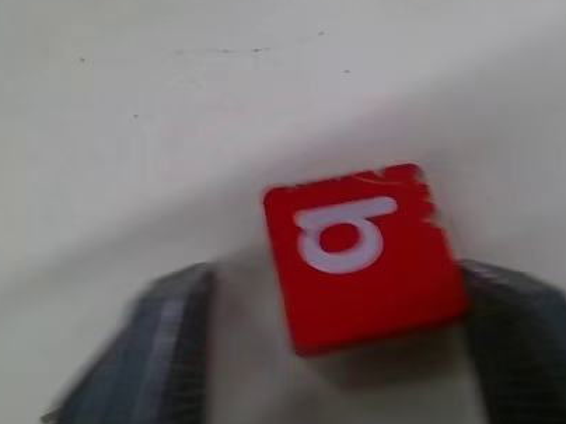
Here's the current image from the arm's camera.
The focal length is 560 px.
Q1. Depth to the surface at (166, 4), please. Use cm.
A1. 14.0 centimeters

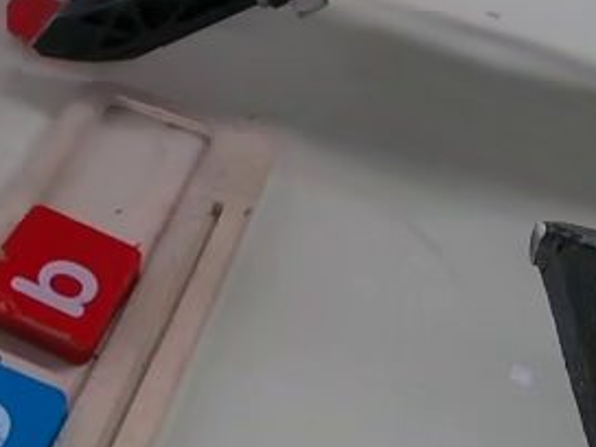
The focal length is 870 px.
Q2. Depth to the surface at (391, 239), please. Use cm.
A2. 22.6 centimeters

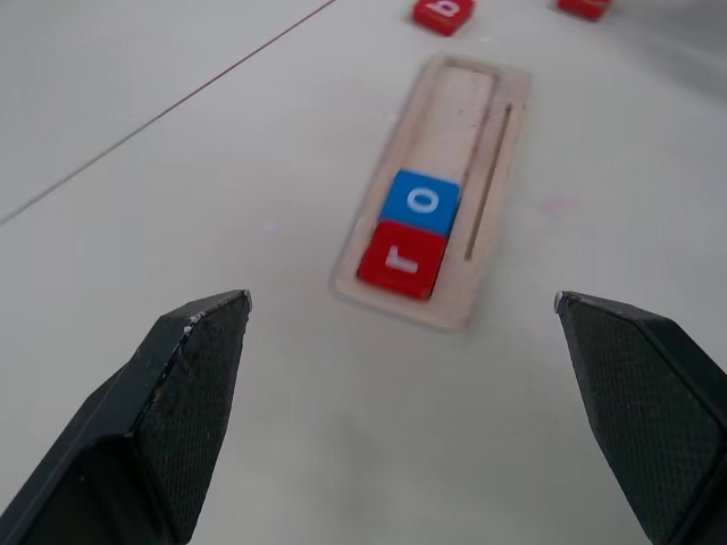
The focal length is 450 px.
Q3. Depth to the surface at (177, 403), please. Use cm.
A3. 6.6 centimeters

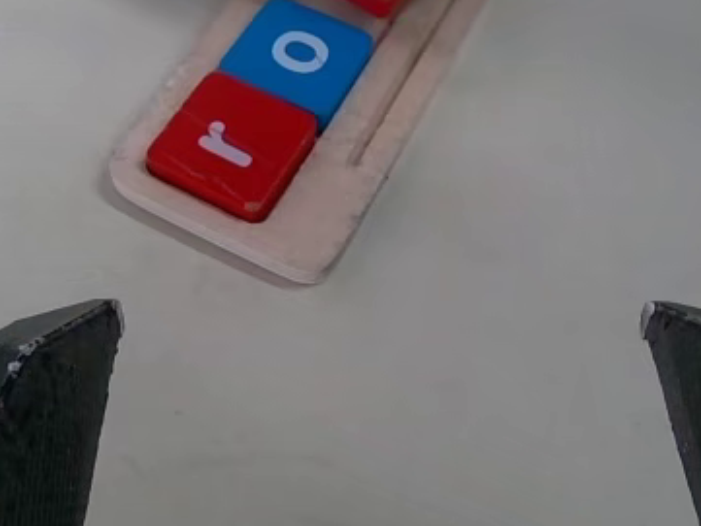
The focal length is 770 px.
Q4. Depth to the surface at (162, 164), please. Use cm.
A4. 16.9 centimeters

